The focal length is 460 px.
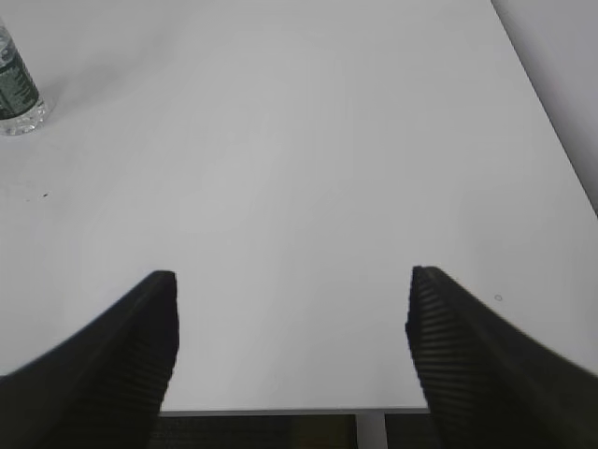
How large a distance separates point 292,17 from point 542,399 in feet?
1.982

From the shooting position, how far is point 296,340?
13.78 inches

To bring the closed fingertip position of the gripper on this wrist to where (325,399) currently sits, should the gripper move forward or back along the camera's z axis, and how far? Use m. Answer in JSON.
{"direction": "forward", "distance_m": 0.205}

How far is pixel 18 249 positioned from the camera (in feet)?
1.270

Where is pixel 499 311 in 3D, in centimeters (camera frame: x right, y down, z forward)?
(15.9, 8.4, 37.1)

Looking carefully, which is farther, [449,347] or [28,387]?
[449,347]

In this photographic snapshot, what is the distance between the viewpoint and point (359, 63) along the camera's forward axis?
0.551 metres

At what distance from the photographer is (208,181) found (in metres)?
0.437

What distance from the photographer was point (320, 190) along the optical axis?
0.436m

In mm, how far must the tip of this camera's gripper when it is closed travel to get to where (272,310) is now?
249

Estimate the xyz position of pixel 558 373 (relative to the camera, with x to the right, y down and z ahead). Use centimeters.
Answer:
(4.1, 2.6, 7.3)

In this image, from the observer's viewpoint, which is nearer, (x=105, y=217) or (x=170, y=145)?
(x=105, y=217)

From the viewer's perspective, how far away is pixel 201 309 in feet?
1.186

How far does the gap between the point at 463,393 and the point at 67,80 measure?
54.3 centimetres

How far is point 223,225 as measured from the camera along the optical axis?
0.408m

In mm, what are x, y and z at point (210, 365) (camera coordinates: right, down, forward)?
(-66, 115, 337)

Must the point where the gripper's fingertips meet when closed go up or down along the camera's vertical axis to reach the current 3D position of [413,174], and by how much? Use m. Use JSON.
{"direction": "up", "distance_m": 0.058}

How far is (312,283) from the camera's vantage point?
378mm

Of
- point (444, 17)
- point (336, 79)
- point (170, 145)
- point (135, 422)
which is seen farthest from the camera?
point (444, 17)

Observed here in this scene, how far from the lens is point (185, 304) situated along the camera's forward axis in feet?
1.193

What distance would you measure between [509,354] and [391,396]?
0.276m

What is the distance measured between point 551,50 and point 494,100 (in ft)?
0.322

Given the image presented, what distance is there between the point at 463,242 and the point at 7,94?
1.430 feet

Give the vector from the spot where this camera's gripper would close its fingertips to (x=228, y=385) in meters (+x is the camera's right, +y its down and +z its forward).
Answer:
(-0.051, 0.102, 0.208)

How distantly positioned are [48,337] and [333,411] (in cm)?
21.7

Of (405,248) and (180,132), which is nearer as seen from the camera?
(405,248)

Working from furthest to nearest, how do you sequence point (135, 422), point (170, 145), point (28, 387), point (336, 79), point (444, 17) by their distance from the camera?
point (444, 17)
point (336, 79)
point (170, 145)
point (135, 422)
point (28, 387)
